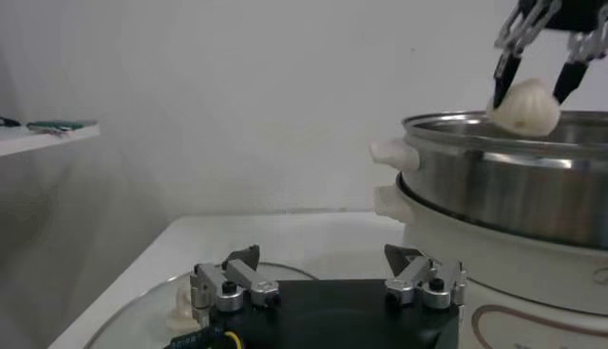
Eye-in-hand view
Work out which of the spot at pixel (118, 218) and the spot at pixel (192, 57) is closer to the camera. spot at pixel (192, 57)
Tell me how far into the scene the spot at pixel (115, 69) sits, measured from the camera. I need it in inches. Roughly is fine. 24
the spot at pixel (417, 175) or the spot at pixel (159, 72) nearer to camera spot at pixel (417, 175)
